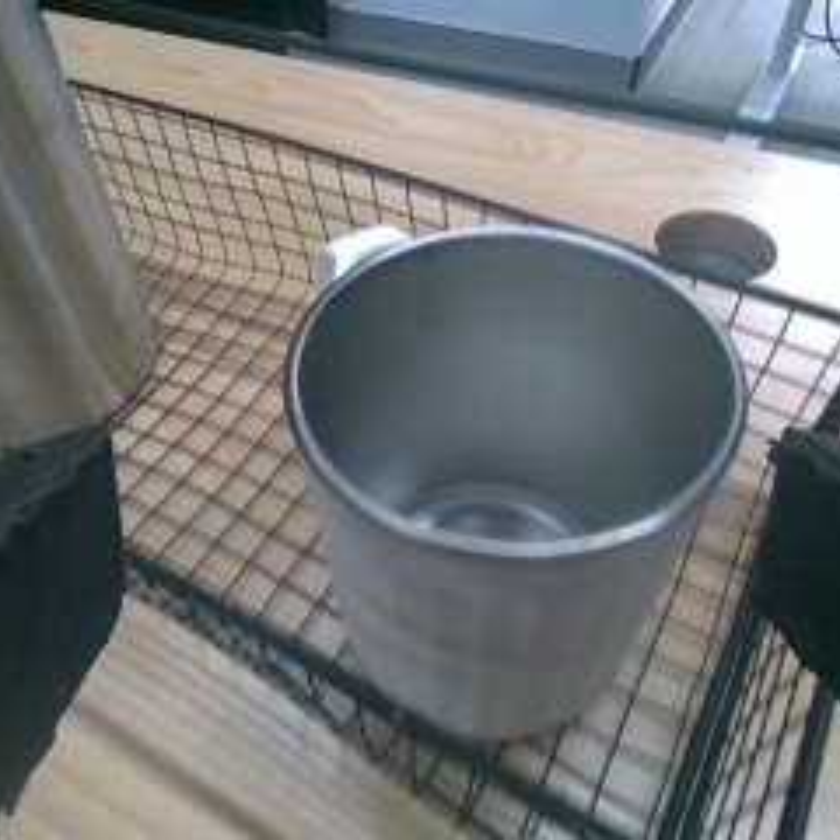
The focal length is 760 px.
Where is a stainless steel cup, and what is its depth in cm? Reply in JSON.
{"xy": [516, 386], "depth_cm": 20.6}
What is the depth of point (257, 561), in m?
0.239
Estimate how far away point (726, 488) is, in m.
0.248
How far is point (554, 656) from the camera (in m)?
0.152
